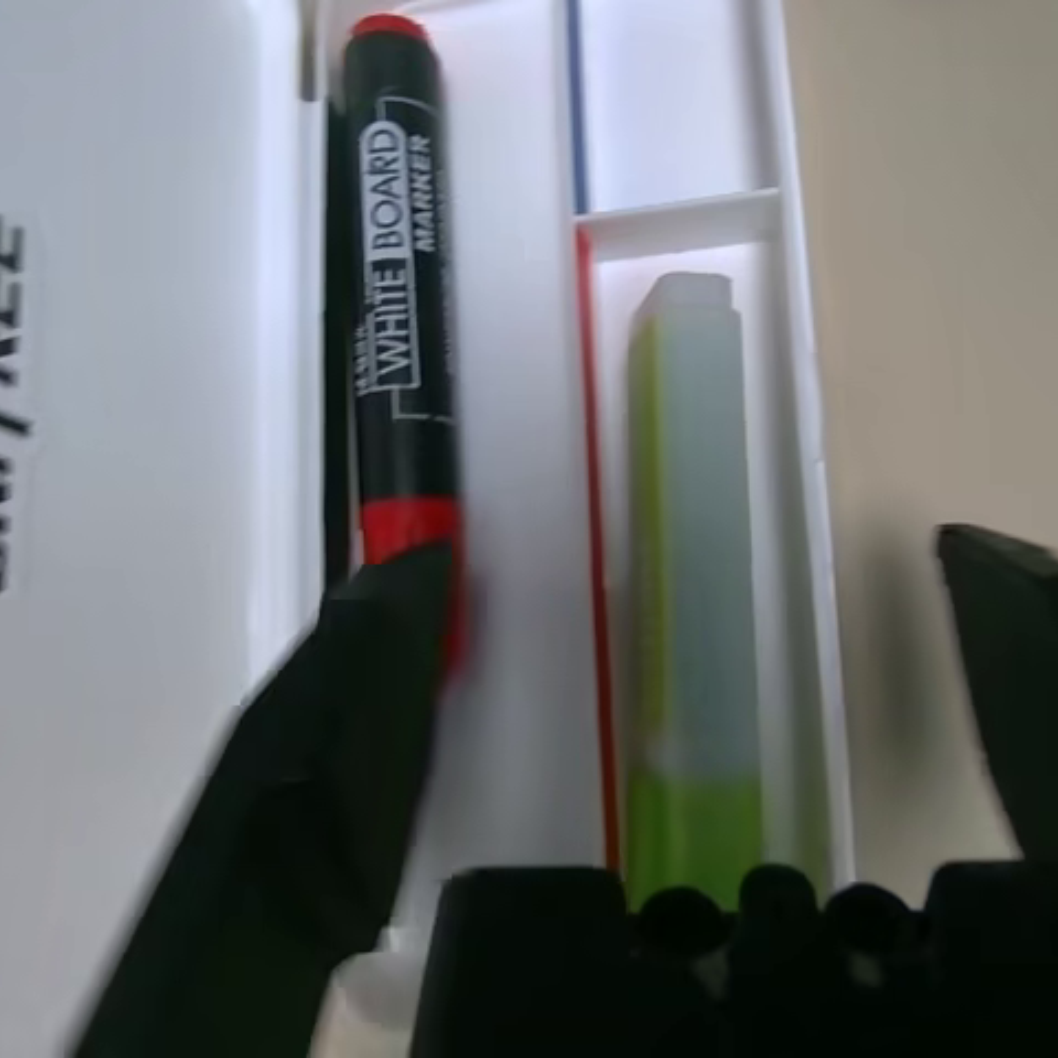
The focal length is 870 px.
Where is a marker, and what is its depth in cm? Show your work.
Location: (404, 408)
Edges: (354, 345), (450, 340)
Size in the image = √((450 - 354)² + (345 - 340)²) = 96 px
Real size ≈ 1.7 cm
Depth = focal length · real size / size in the image = 870 · 1.7 / 96 = 15.4 cm
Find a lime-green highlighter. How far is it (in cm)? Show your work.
Location: (695, 743)
Edges: (633, 590), (750, 591)
Size in the image = √((750 - 633)² + (591 - 590)²) = 117 px
Real size ≈ 1.9 cm
Depth = focal length · real size / size in the image = 870 · 1.9 / 117 = 14.1 cm
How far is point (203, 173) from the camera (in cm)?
14.8
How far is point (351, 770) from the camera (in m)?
0.085
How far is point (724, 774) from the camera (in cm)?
13.1
